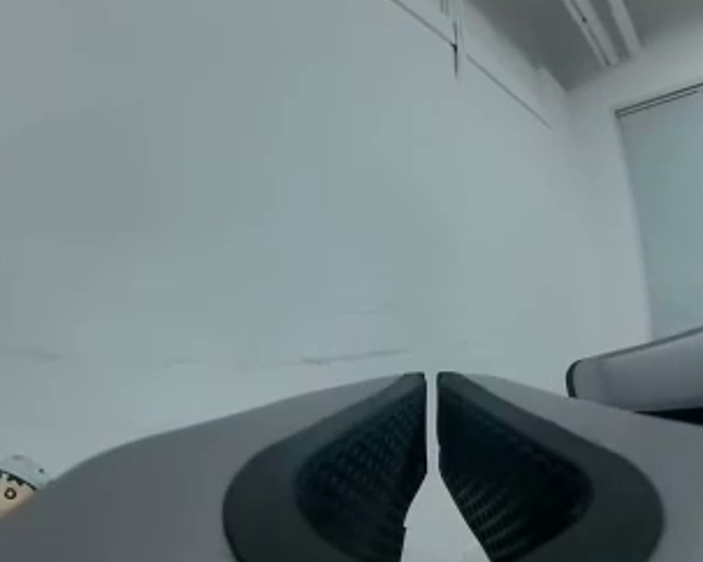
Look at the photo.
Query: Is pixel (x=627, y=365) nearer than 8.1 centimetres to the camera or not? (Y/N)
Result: N
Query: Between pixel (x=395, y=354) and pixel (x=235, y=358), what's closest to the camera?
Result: pixel (x=235, y=358)
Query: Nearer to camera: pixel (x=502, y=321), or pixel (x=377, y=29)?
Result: pixel (x=377, y=29)
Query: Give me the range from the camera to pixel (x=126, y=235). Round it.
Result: 53 centimetres
